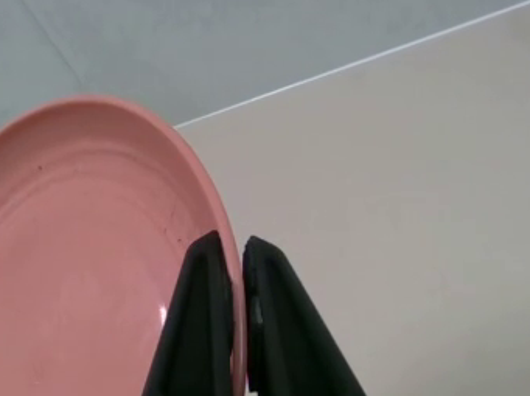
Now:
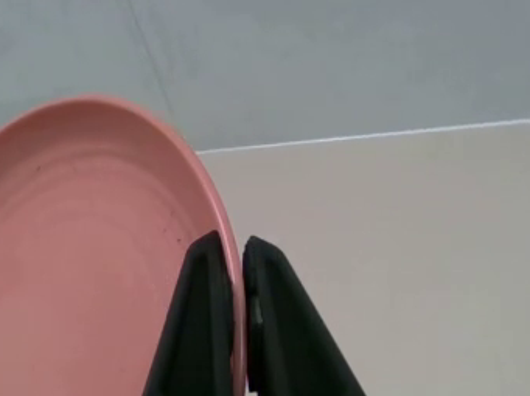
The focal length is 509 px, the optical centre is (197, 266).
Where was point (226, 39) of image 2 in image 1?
[134, 27]
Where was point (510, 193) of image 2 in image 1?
[435, 114]
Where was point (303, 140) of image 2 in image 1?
[235, 110]
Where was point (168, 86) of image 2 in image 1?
[92, 86]
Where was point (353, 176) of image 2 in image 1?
[286, 133]
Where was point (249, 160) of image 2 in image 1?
[187, 142]
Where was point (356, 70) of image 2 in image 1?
[266, 28]
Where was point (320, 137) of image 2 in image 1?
[251, 103]
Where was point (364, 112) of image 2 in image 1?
[285, 68]
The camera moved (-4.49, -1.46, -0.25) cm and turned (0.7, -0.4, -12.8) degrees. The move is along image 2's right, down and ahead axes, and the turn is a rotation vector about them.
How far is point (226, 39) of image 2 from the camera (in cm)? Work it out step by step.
Match in image 1: (134, 27)
Lens distortion: small
Without the rotation = (134, 27) rotated by (-0.7, 0.4, 12.8) degrees = (191, 27)
Disparity in x = 191 - 226 = -35 px
Pixels from centre = 191 - 197 = -6 px
Depth = (focal length · move right - pixels from centre · move ahead) / disparity = (509 · (-4.49) - (-6) · (-0.25)) / (-35) = (-2285.41 - 1.5) / (-35) = -2286.91 / (-35) = 65.3 cm
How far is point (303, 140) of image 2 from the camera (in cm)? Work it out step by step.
Match in image 1: (235, 110)
Lens distortion: small
Without the rotation = (235, 110) rotated by (-0.7, 0.4, 12.8) degrees = (271, 129)
Disparity in x = 271 - 303 = -32 px
Pixels from centre = 271 - 197 = 74 px
Depth = (focal length · move right - pixels from centre · move ahead) / disparity = (509 · (-4.49) - 74 · (-0.25)) / (-32) = (-2285.41 - (-18.5)) / (-32) = -2266.91 / (-32) = 70.8 cm
